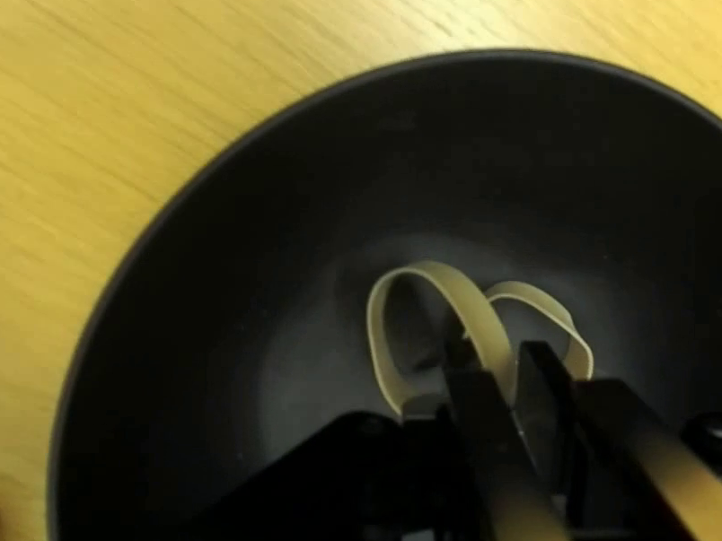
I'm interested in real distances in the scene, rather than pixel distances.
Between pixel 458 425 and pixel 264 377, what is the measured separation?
7.8 centimetres

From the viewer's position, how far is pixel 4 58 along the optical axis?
0.16m

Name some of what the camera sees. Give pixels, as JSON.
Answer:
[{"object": "tan rubber band", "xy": [478, 309]}, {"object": "black bowl", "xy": [307, 199]}]

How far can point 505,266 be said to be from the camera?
7.26 inches

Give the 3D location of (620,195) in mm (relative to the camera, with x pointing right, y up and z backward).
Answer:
(64, 19, -162)

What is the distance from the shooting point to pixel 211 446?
17.1cm

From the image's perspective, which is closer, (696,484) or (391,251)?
(696,484)

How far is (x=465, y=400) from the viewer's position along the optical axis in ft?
0.40

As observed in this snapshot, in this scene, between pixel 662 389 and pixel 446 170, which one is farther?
pixel 662 389

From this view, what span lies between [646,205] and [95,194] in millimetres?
139

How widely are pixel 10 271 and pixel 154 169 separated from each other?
0.148ft

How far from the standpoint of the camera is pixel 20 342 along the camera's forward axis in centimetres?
17.6

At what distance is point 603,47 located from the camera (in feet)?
0.62

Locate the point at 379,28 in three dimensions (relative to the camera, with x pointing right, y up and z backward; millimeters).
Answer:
(5, 65, -178)

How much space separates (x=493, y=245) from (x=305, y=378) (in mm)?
64

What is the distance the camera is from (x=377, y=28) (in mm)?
178

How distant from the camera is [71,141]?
0.17 metres

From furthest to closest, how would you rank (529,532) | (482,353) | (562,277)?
(562,277) > (482,353) > (529,532)
